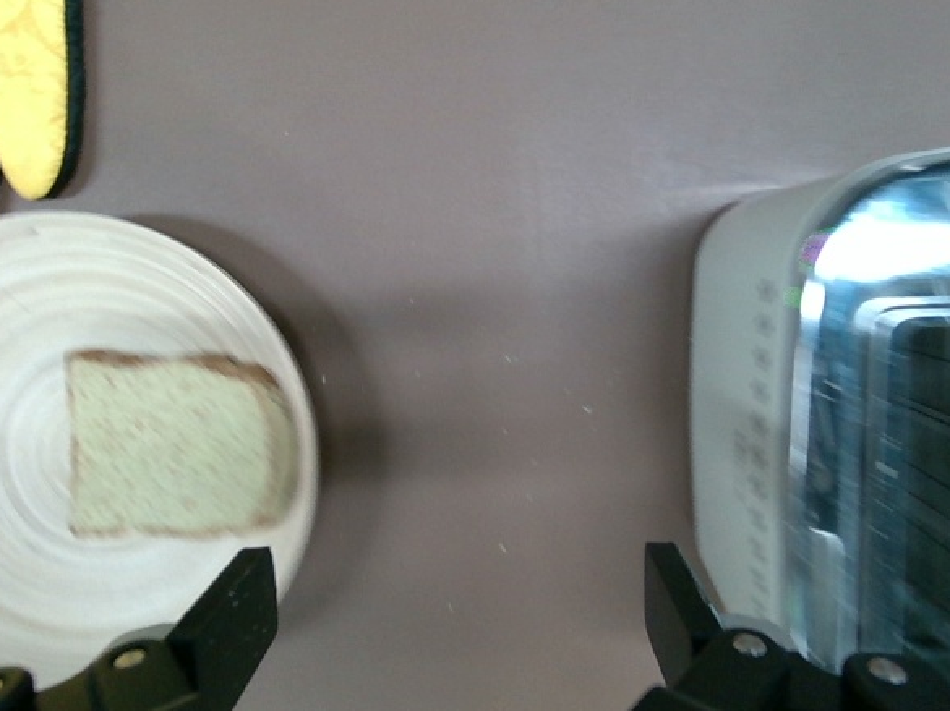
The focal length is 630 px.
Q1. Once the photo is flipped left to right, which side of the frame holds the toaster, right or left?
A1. left

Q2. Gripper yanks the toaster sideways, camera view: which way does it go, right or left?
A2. left

